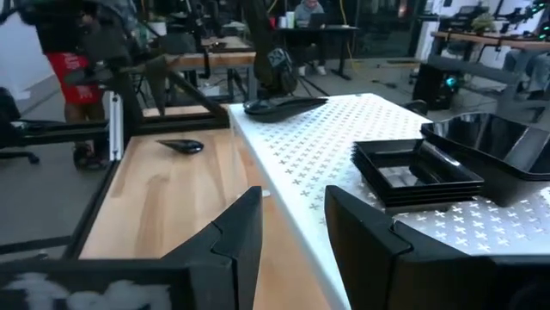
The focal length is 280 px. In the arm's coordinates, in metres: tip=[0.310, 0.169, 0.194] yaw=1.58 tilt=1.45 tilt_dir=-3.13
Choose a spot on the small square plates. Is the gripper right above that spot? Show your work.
Small square plates: pixel (420, 172)
Going straight down, the gripper lands: below the image
Gap right in the image ≈ 0.100 m
Gap up in the image ≈ 0.097 m
Image right, in the arm's axes = (cos(yaw), sin(yaw)) = (cos(1.58), sin(1.58)) = (-0.009, 1.000)
Image up, in the arm's axes = (-sin(yaw), cos(yaw)) = (-1.000, -0.009)
Move = gap right × image right + gap up × image up = 0.100 × (-0.009, 1.000) + 0.097 × (-1.000, -0.009) = (-0.098, 0.099) m
Target = tip + move = (0.310, 0.169) + (-0.098, 0.099) = (0.212, 0.268) m
Distance to move = √((-0.098)² + 0.099²) = 0.139 m
Lined up (within 0.02 m)? 0.139 ≥ 0.02, so no
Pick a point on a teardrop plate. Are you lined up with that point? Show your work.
Teardrop plate: pixel (284, 105)
Going straight down, the gripper lands: below the image
Gap right in the image ≈ -0.002 m
Gap up in the image ≈ 0.225 m
Image right, in the arm's axes = (cos(yaw), sin(yaw)) = (cos(1.58), sin(1.58)) = (-0.009, 1.000)
Image up, in the arm's axes = (-sin(yaw), cos(yaw)) = (-1.000, -0.009)
Move = gap right × image right + gap up × image up = -0.002 × (-0.009, 1.000) + 0.225 × (-1.000, -0.009) = (-0.225, -0.004) m
Target = tip + move = (0.310, 0.169) + (-0.225, -0.004) = (0.085, 0.165) m
Distance to move = √((-0.225)² + (-0.004)²) = 0.225 m
Lined up (within 0.02 m)? 0.225 ≥ 0.02, so no
